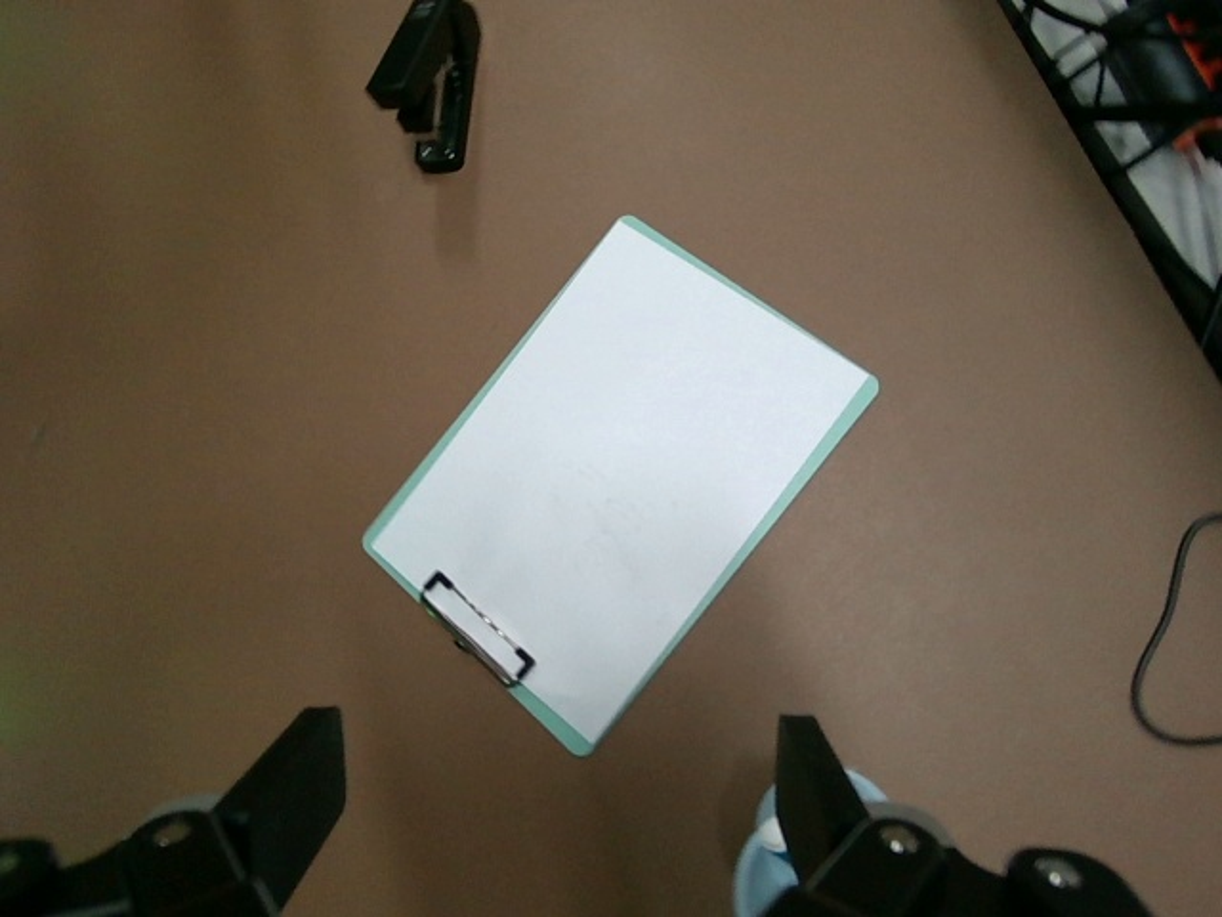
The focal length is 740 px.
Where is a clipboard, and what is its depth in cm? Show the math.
Position in the image: (663, 411)
Endpoints: (471, 650), (755, 298)
Apparent span = √((755 - 471)² + (650 - 298)²) = 452 px
Actual span ≈ 30.6 cm
Distance from the camera = focal length × actual span / apparent span = 740 × 30.6 / 452 = 50.1 cm
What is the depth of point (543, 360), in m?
0.531
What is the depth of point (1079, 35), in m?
0.478
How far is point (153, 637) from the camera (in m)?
0.565
